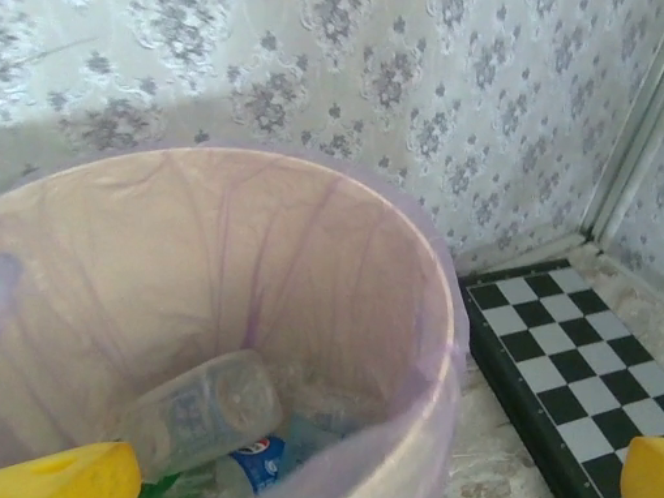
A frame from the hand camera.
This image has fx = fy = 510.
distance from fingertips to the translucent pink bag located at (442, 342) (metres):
0.14
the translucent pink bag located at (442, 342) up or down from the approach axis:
down
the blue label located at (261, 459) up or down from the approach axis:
down
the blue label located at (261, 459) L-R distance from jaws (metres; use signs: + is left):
0.08
